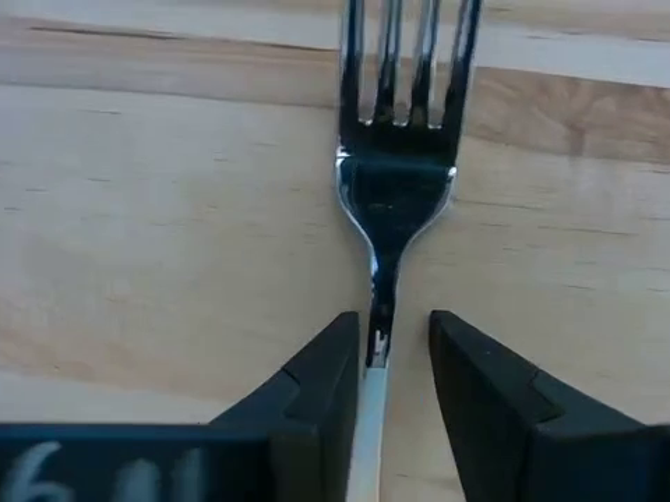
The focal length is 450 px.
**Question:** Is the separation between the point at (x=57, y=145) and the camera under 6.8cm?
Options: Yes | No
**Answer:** No

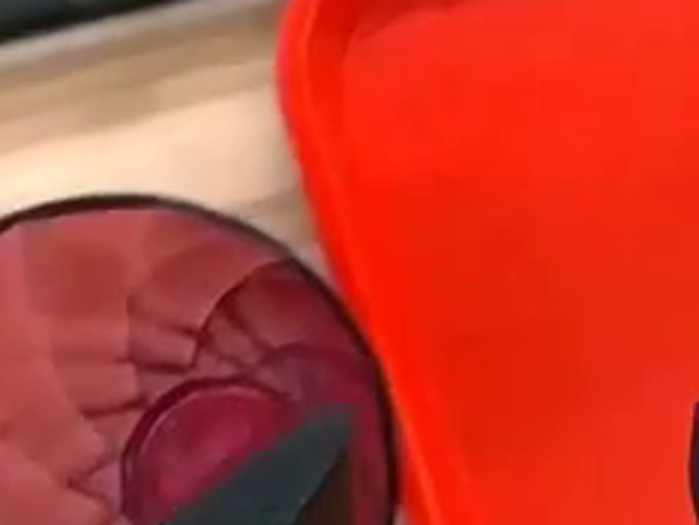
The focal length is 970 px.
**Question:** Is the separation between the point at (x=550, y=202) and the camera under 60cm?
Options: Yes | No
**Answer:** Yes

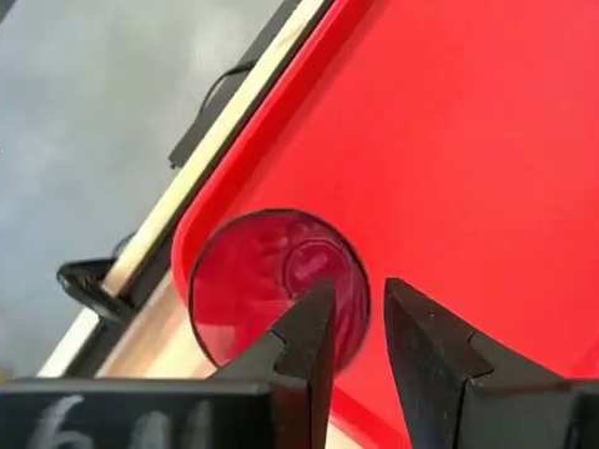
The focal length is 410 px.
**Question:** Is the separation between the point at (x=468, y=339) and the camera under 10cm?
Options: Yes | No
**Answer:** Yes

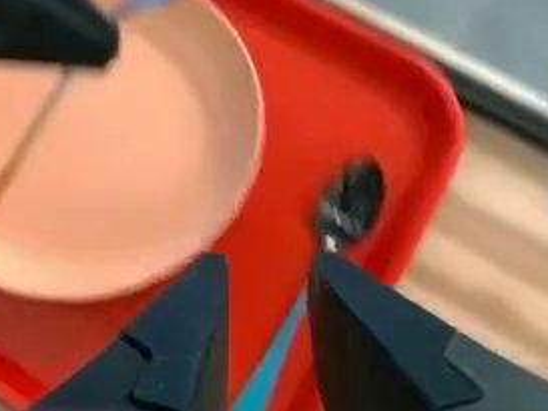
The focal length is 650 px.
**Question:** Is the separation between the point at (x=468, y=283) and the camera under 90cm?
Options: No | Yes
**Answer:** Yes

